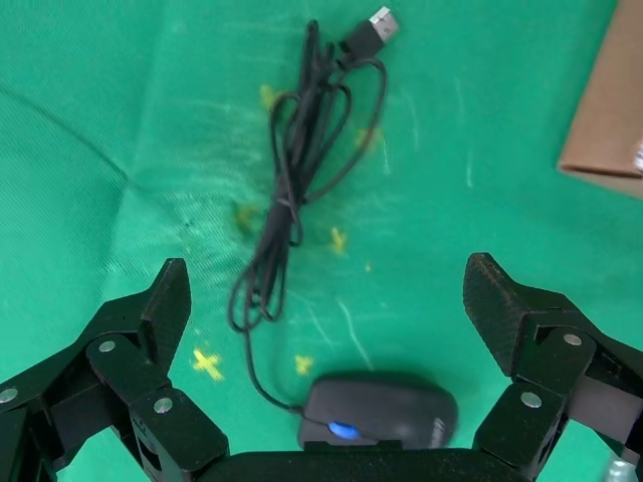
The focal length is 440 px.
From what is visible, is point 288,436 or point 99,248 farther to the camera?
point 288,436

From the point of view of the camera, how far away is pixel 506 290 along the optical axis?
0.13 m

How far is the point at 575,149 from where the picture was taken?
278 mm

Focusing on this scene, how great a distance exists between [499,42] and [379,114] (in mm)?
83

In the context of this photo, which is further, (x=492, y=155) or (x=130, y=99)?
(x=492, y=155)

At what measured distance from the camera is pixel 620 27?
0.27 meters

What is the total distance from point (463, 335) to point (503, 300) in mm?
186

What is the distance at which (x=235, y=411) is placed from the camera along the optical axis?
0.844 feet

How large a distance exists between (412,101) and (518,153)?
82 mm

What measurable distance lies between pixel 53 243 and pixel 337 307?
154mm

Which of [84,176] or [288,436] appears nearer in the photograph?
[84,176]

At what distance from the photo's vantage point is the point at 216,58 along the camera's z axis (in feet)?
0.67

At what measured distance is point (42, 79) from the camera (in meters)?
0.18

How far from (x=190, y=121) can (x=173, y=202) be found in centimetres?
4.0

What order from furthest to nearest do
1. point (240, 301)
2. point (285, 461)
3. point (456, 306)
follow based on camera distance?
1. point (456, 306)
2. point (240, 301)
3. point (285, 461)

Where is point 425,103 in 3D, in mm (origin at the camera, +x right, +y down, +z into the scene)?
(57, -76, 246)

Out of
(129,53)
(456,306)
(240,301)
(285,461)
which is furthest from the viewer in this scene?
(456,306)

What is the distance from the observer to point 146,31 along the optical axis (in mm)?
190

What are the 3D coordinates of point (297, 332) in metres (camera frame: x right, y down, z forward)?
(-0.014, 0.054, 0.257)

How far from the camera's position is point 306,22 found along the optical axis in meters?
0.21

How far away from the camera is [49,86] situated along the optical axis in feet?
0.60

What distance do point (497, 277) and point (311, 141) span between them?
0.414ft

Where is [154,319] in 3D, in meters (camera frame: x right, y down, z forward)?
(-0.044, 0.021, 0.112)
